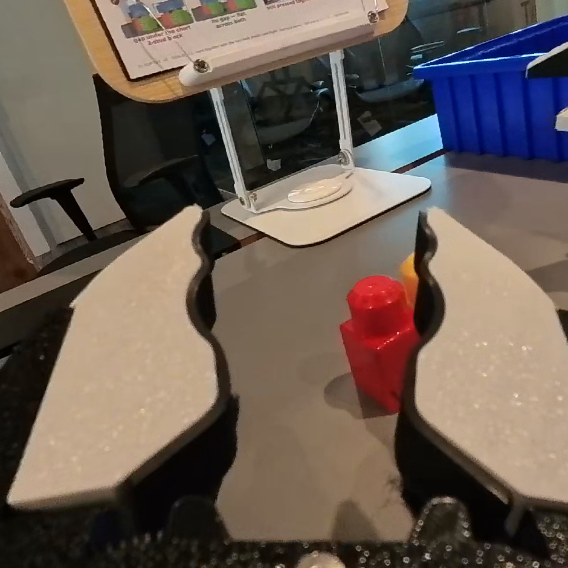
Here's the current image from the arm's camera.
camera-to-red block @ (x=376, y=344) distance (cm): 22
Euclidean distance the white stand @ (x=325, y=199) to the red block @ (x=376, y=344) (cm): 31
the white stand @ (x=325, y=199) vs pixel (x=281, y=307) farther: white stand @ (x=325, y=199)
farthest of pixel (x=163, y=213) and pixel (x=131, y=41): pixel (x=163, y=213)
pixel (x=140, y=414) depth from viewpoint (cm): 7
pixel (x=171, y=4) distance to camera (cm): 41
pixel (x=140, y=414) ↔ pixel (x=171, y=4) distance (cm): 44
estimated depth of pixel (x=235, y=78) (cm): 45
